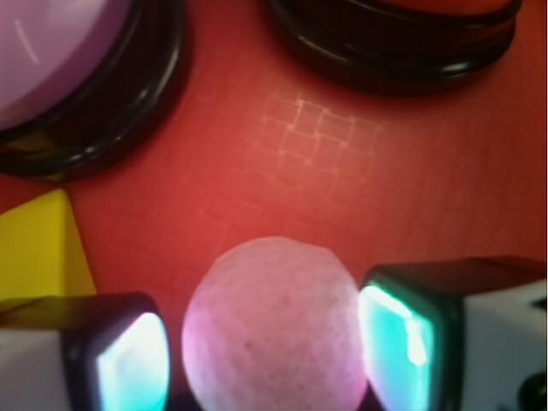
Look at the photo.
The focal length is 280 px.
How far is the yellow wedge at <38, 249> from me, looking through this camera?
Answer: 7.9 centimeters
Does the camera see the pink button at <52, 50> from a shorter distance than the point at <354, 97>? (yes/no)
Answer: yes
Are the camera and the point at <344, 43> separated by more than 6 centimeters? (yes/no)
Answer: yes
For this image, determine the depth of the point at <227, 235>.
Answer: 8.2 centimeters
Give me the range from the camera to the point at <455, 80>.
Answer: 7.6 centimeters
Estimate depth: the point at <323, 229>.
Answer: 8.0 centimeters
